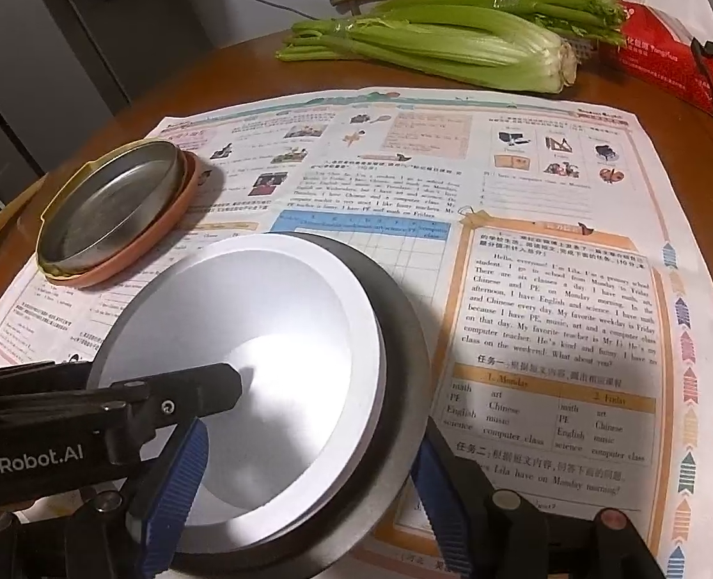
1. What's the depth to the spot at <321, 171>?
26.7 cm
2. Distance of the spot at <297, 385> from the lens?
14.5 cm
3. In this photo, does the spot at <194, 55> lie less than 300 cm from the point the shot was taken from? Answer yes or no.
yes
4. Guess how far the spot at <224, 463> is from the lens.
13.4 cm
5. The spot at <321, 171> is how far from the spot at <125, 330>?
17.9 cm
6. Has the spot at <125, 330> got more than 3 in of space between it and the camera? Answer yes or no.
yes
